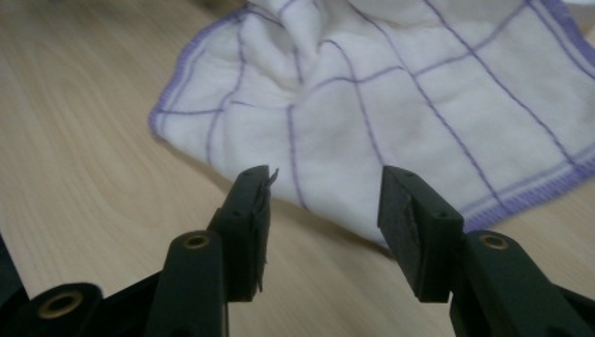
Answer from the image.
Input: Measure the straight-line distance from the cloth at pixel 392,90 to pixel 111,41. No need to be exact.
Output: 19 cm
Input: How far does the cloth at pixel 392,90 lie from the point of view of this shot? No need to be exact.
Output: 18 cm
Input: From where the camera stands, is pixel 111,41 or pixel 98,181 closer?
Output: pixel 98,181
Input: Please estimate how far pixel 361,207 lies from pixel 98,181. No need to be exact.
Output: 14 cm
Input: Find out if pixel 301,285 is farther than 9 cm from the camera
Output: yes
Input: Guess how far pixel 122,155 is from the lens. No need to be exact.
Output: 17 cm
